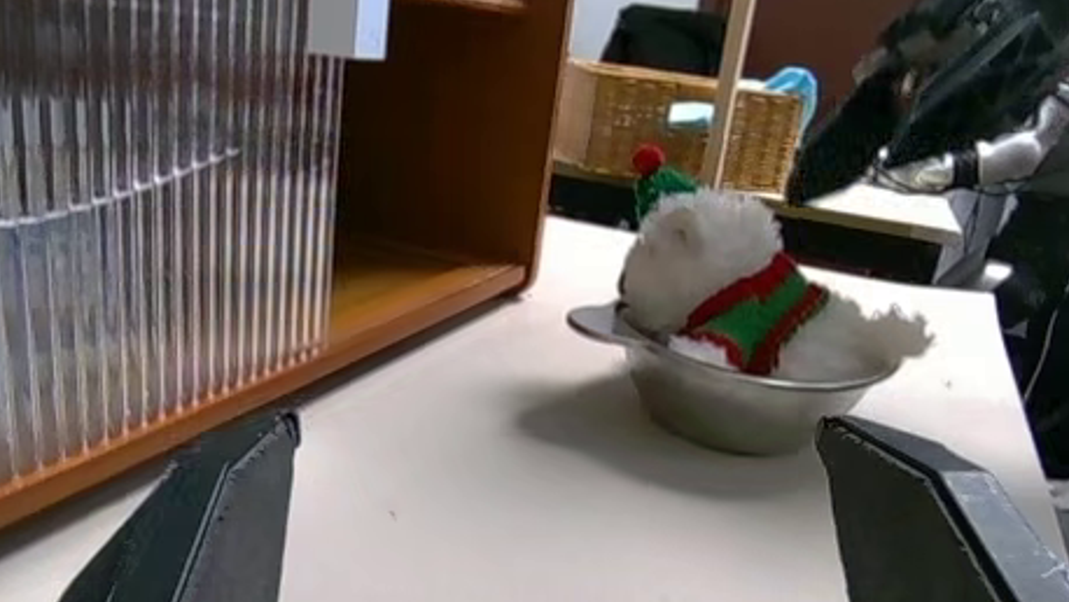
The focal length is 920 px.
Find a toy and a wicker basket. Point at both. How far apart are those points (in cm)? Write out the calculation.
Toy: at (710, 283), depth ≈ 39.1 cm
Wicker basket: at (617, 108), depth ≈ 124.3 cm
Gap across the image ≈ 34.9 cm
Depth gap = 124.3 - 39.1 = 85.2 cm
Total distance = √(gap across the image² + depth gap²) = √(34.9² + 85.2²) = 92.1 cm
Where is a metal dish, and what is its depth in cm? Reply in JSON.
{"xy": [729, 411], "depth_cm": 36.4}
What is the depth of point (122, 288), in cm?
26.6
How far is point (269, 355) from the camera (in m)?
0.34
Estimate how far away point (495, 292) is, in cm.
51.5
